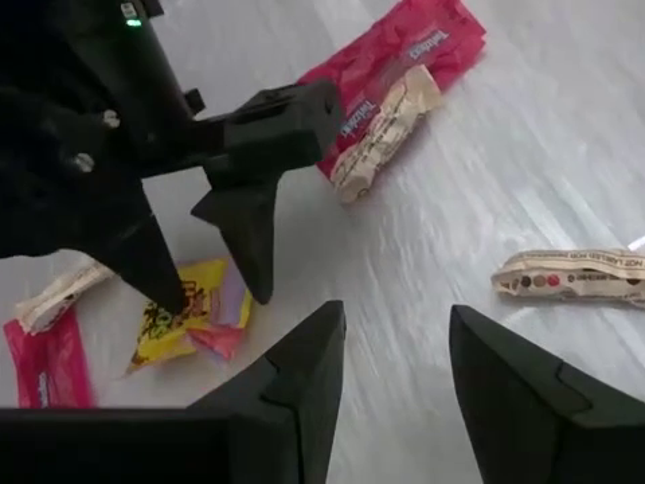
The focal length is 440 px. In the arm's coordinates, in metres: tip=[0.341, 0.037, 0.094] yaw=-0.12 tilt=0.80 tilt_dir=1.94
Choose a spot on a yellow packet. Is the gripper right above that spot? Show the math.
Yellow packet: at (218, 297)
Where the gripper would land: (478, 349)
Gap right in the image ≈ -0.134 m
Gap up in the image ≈ 0.031 m
Image right, in the arm's axes = (cos(yaw), sin(yaw)) = (cos(-0.12), sin(-0.12)) = (0.993, -0.120)
Image up, in the arm's axes = (-sin(yaw), cos(yaw)) = (0.120, 0.993)
Move = gap right × image right + gap up × image up = -0.134 × (0.993, -0.120) + 0.031 × (0.120, 0.993) = (-0.129, 0.047) m
New position = tip + move = (0.341, 0.037) + (-0.129, 0.047) = (0.212, 0.084) m
Length of the move = √((-0.129)² + 0.047²) = 0.137 m
Lined up (within 0.02 m)? 0.137 ≥ 0.02, so no
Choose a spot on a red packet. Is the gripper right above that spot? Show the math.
Red packet: at (54, 385)
Where the gripper would land: (478, 349)
Gap right in the image ≈ -0.259 m
Gap up in the image ≈ -0.015 m
Image right, in the arm's axes = (cos(yaw), sin(yaw)) = (cos(-0.12), sin(-0.12)) = (0.993, -0.120)
Image up, in the arm's axes = (-sin(yaw), cos(yaw)) = (0.120, 0.993)
Move = gap right × image right + gap up × image up = -0.259 × (0.993, -0.120) + (-0.015) × (0.120, 0.993) = (-0.259, 0.016) m
New position = tip + move = (0.341, 0.037) + (-0.259, 0.016) = (0.082, 0.053) m
Length of the move = √((-0.259)² + 0.016²) = 0.259 m
Lined up (within 0.02 m)? 0.259 ≥ 0.02, so no
